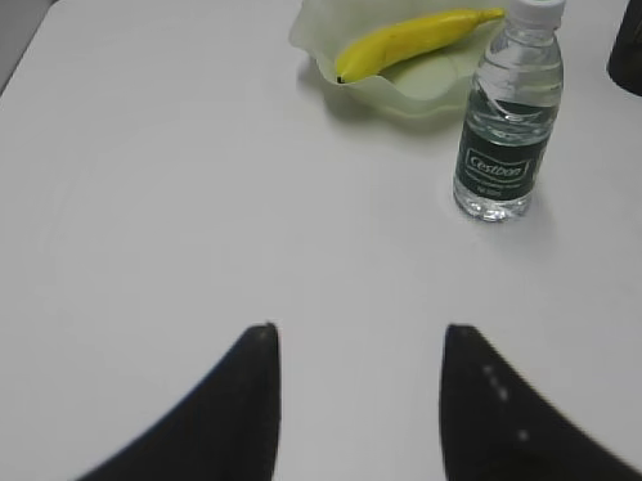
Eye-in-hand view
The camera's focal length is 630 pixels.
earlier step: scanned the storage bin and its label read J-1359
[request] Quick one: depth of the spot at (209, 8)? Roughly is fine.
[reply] 67 cm
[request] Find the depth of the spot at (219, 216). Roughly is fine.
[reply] 48 cm
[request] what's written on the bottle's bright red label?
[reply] the label is actually dark green, not red, and it says cestbon.
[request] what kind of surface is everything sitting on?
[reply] a plain white tabletop
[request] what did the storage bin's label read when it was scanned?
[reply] J-1359
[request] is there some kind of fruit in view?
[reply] yes, there's a banana near the top of the photo.
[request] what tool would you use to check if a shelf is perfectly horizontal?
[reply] a spirit level
